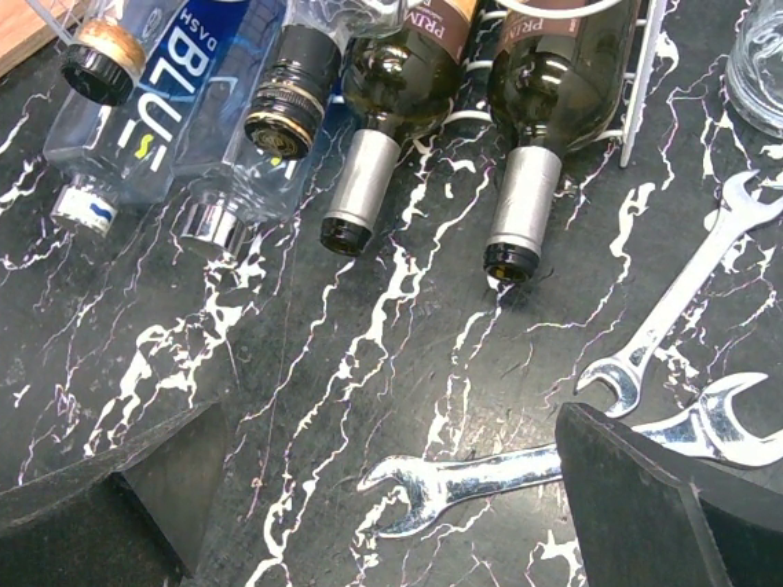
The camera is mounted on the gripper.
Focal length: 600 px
Tell me the along-axis distance from the gripper's tips to the bottle near [562, 61]. Use inches. A rough figure will do. Tell me briefly.
9 inches along the approach axis.
For alignment with the bottle near [562, 61], is a left correction of the hand required? Return a boolean.
False
After going 10 inches forward, am I still short of the ribbed black cap near [99, 81]? Return a boolean.
False
How much further along its pointing direction must the tool tip go to reach the level of the wrench near [618, 370] (inches)? A rough figure will do. Tell me briefly.
About 4 inches, forward only.
